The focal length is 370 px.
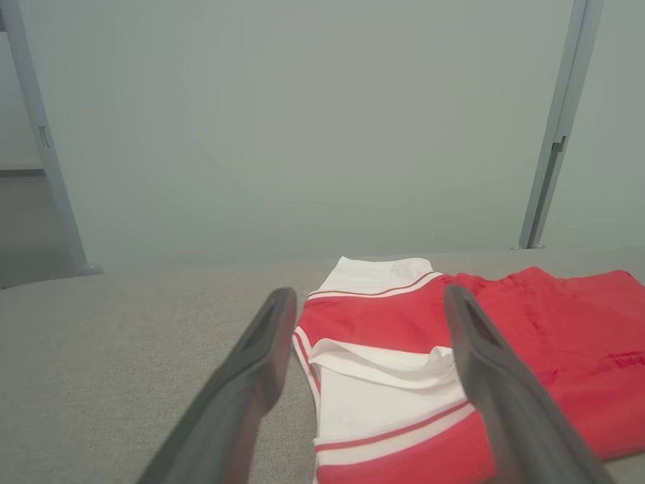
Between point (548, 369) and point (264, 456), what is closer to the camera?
point (264, 456)

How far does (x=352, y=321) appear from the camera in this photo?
340mm

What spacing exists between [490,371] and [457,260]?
1.489ft

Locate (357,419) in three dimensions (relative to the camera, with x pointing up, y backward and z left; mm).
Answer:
(-110, -225, -21)

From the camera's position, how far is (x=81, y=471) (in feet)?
0.747

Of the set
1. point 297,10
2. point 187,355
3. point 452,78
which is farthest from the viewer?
point 452,78

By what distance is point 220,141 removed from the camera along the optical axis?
72.5 cm

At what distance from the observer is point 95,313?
39.3 centimetres

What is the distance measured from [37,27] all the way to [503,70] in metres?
0.794

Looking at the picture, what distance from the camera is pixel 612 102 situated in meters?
0.752

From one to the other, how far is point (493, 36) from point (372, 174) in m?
0.342

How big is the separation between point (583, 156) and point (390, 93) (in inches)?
18.90

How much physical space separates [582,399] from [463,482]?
4.65 inches

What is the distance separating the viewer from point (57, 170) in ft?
2.373

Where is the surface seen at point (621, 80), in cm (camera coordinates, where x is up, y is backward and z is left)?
(35.1, -73.4, -63.7)

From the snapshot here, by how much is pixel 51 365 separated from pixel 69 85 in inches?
21.03

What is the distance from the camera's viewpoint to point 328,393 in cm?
25.1

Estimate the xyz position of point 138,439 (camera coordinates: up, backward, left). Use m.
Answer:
(-0.126, -0.245, 0.117)

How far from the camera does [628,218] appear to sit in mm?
872

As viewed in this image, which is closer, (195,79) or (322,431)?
(322,431)

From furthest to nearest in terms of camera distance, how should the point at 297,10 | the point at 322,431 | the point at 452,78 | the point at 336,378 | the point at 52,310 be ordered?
the point at 452,78
the point at 297,10
the point at 52,310
the point at 336,378
the point at 322,431

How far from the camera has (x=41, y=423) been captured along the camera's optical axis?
0.862ft

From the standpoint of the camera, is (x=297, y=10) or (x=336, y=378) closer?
(x=336, y=378)
